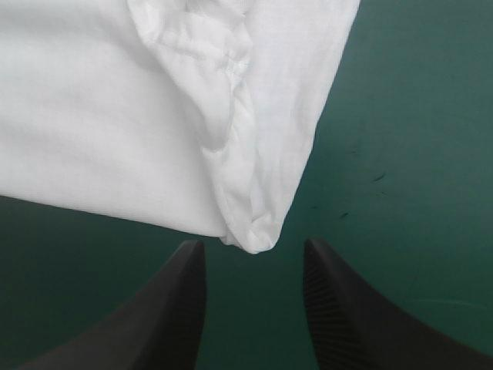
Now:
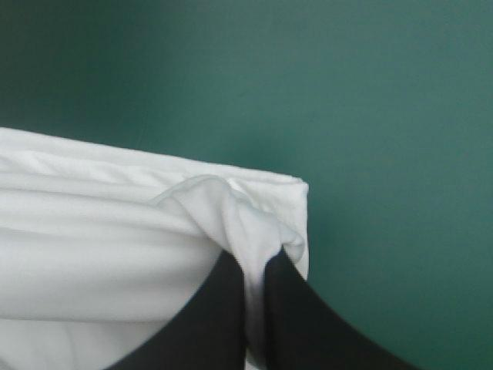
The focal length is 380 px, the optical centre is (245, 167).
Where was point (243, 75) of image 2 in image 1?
out of view
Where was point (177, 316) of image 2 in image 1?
on the gripper
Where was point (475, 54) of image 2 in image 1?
out of view
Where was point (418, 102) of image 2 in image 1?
out of view
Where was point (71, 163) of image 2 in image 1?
out of view
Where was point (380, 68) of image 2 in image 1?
out of view
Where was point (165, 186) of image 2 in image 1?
out of view
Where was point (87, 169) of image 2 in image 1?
out of view
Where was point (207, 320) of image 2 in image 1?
on the gripper
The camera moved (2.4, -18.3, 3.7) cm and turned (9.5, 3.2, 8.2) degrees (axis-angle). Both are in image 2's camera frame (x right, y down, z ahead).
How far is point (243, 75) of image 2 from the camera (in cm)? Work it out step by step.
Same point in image 1: out of view, so can't triangulate
Estimated depth ≈ 19.8 cm
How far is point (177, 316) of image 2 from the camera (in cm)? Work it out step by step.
Same point in image 1: it moves with the camera, so can't triangulate
Estimated depth ≈ 7.8 cm
